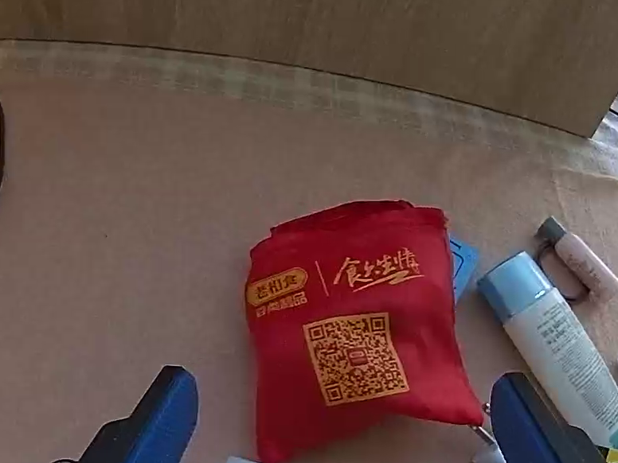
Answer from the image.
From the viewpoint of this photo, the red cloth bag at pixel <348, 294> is 20.4 cm away.
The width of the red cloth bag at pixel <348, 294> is 9.0 cm.
